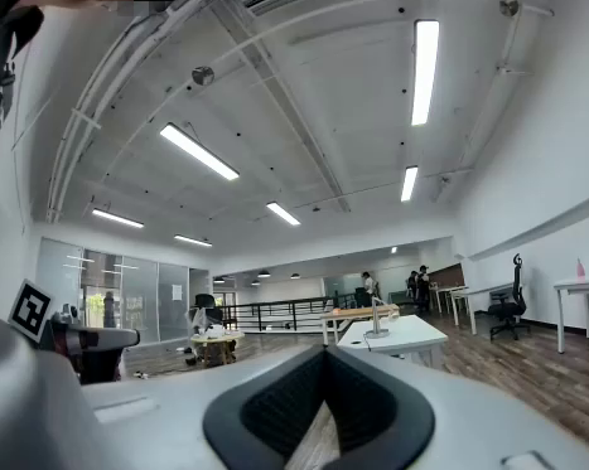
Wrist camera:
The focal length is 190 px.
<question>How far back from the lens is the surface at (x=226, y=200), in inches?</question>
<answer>It's roughly 198.5 in from the lens.</answer>
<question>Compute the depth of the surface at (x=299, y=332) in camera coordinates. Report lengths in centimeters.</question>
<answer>Around 510.3 cm.</answer>
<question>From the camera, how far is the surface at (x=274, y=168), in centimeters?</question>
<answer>I'd estimate 388.5 cm.</answer>
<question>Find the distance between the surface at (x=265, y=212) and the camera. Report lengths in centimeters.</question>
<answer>The depth is 571.2 cm.</answer>
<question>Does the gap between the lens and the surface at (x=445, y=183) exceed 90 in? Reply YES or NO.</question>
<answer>YES</answer>
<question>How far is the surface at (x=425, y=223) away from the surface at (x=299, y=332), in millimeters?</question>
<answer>That's roughly 4696 mm.</answer>
